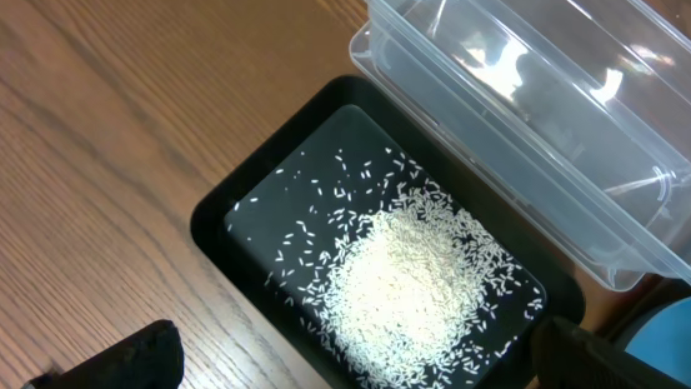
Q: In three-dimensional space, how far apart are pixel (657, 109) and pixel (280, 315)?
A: 35.4 cm.
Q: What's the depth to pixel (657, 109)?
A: 32.6 cm.
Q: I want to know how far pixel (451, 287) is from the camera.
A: 33.7 cm.
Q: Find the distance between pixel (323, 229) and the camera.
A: 34.4 cm.
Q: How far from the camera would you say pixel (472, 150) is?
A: 34.1 cm.
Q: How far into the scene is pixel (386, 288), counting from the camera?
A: 33.6 cm.
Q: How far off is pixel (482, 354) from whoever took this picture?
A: 32.9 cm.
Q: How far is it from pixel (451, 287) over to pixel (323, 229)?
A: 11.8 cm.
